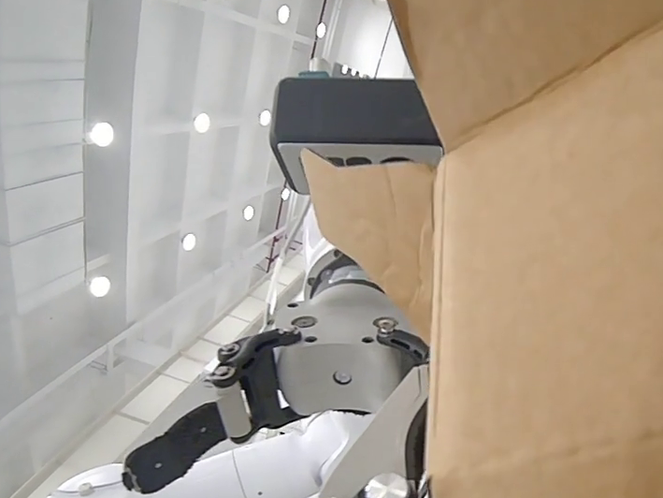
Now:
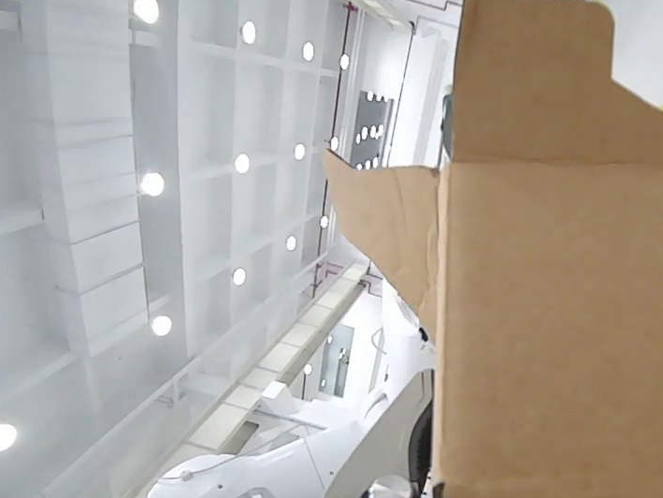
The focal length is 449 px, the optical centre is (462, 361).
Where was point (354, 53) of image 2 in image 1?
[332, 23]
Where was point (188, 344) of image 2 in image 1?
[127, 308]
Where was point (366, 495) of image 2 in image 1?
on the gripper
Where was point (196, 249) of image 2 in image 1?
[145, 209]
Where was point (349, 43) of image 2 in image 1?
[327, 12]
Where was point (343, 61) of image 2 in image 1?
[320, 29]
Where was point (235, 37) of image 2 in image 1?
out of view
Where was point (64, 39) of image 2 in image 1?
out of view
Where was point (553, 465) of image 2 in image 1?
moved
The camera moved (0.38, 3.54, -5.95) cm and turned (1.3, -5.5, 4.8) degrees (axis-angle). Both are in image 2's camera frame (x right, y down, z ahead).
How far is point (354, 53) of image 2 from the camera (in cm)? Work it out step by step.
Same point in image 1: (332, 23)
Lens distortion: too large to triangulate
Estimated depth ≈ 652.3 cm
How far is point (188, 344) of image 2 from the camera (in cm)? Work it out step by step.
Same point in image 1: (127, 308)
Lens distortion: too large to triangulate
Estimated depth ≈ 538.3 cm
